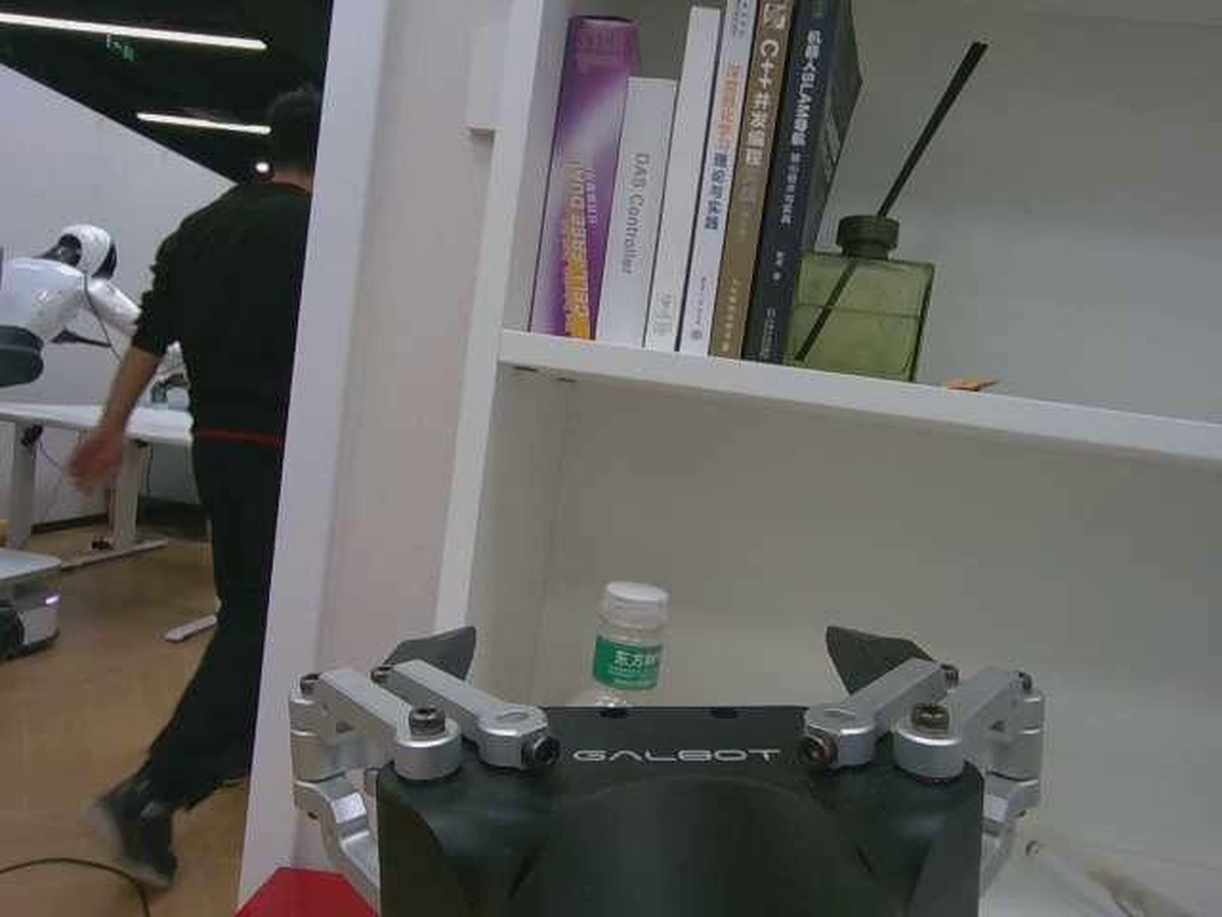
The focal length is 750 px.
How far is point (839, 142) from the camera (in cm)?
59.0
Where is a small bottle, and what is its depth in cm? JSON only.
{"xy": [625, 669], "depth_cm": 44.1}
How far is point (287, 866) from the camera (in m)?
0.709
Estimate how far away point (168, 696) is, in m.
2.250
